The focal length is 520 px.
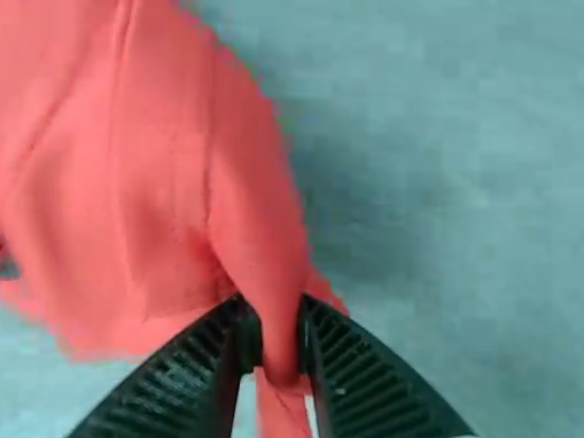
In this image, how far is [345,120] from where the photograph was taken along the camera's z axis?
241 millimetres

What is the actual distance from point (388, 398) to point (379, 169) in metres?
0.165

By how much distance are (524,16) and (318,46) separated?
0.305ft

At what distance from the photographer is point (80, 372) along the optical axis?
0.263m

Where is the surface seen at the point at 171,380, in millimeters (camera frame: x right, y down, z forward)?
(-22, 30, 96)

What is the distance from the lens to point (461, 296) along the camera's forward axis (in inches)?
10.01

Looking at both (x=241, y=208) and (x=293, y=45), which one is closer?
(x=241, y=208)

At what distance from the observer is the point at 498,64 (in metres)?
0.236

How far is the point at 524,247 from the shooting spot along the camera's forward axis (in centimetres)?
25.0

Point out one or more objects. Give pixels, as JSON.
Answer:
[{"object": "red shirt", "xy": [118, 157]}]

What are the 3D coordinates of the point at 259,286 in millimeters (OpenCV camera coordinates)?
(-8, 17, 128)

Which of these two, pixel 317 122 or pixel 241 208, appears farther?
pixel 317 122

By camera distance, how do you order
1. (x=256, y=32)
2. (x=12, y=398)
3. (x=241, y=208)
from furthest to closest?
(x=12, y=398)
(x=256, y=32)
(x=241, y=208)

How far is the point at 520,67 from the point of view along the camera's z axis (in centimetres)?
23.6

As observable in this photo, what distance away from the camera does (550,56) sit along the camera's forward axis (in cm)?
23.5

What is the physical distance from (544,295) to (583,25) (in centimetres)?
12.6

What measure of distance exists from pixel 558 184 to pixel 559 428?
124 mm

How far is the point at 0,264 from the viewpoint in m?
0.253
